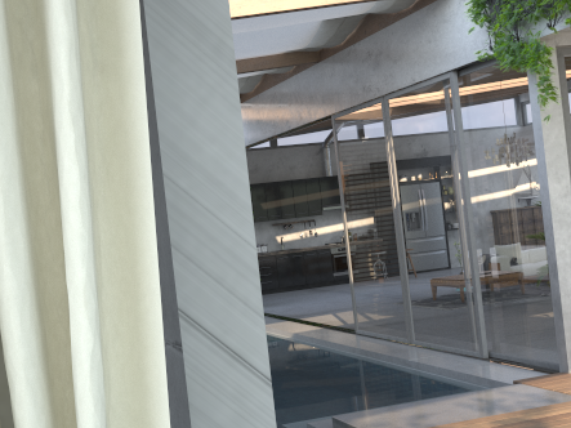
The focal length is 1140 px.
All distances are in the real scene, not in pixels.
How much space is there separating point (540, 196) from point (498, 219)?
1.03 metres

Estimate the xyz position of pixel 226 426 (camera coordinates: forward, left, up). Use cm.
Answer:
(183, 9, -34)

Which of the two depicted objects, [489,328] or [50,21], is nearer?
[50,21]

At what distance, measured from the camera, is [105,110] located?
1719 millimetres

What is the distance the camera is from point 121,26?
5.53 feet

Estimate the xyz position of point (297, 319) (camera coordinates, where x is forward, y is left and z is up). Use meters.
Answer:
(17.07, -0.18, -1.57)

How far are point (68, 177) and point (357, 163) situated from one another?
1192 cm

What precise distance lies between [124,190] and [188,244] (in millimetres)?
164

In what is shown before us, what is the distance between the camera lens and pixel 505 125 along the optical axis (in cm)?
992

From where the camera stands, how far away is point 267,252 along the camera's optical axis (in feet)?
78.7

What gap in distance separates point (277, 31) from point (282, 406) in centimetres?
463

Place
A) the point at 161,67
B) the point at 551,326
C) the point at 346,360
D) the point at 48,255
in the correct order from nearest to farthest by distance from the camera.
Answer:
the point at 48,255 < the point at 161,67 < the point at 551,326 < the point at 346,360

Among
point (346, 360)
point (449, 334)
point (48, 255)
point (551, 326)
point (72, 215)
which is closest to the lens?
point (72, 215)

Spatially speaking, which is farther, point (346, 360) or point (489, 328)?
point (346, 360)

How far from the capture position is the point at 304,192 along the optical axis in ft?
79.1

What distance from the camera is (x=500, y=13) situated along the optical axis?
9.35m

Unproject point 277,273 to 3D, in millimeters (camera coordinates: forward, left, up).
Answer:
(23623, 151, -1235)

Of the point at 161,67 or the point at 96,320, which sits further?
the point at 161,67

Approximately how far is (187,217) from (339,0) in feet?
27.8

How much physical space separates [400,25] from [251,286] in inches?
400

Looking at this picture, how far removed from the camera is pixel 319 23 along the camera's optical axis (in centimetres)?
1267

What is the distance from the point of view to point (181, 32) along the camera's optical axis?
72.1 inches

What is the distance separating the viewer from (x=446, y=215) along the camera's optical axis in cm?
1115
